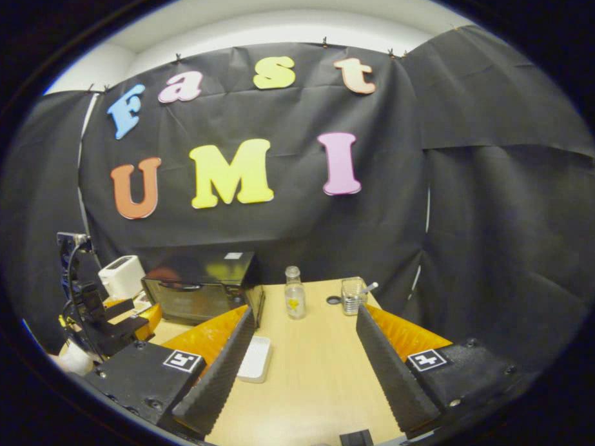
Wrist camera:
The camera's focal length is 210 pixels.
Input: Need to know if the small white tray @ (255,358) is further from the camera than the bottle @ (294,301). Answer yes or no.
Output: no
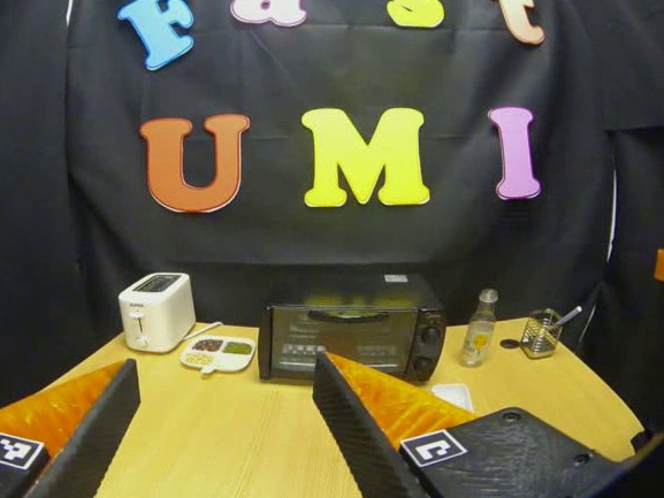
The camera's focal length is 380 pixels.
Input: Need to know if the surface at (320,470) is further from the camera than the surface at (430,74). Answer yes or no.
Output: no
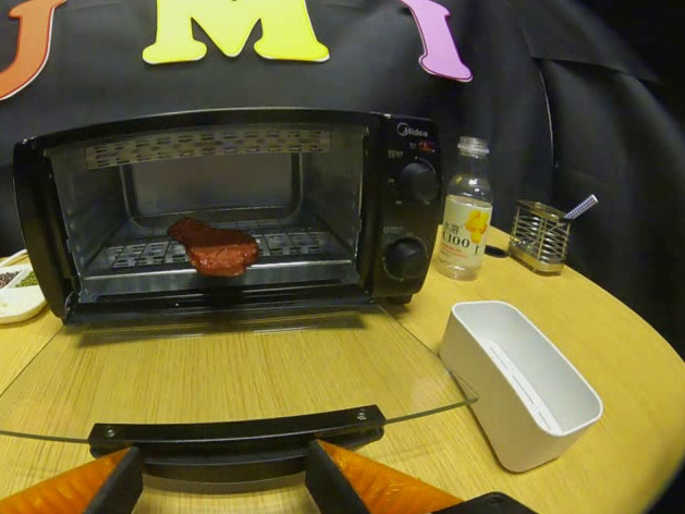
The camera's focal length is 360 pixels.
Input: Need to know if the oven door @ (218,374) is further from the camera than the surface at (381,288). Answer yes or no.
Output: no
